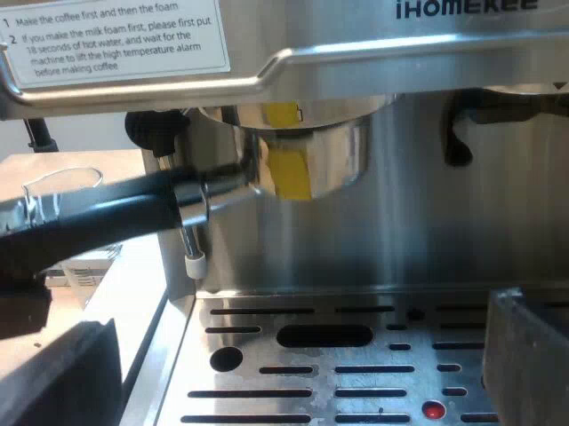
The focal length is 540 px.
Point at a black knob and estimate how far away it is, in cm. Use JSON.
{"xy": [156, 129], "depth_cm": 28.7}
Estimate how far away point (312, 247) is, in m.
0.338
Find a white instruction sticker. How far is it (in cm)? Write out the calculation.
Position in the image: (115, 41)
Endpoints: (7, 47), (223, 31)
Size in the image = √((223 − 7)² + (47 − 31)²) = 217 px
True size ≈ 6.8 cm
Distance from the camera = focal length × true size ÷ size in the image = 540 × 6.8 ÷ 217 = 16.9 cm
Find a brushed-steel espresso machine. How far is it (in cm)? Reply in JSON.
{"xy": [391, 213], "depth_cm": 32.3}
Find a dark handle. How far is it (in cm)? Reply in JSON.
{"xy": [107, 213], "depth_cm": 22.4}
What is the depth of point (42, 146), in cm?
93.0
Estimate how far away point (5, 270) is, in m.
0.209
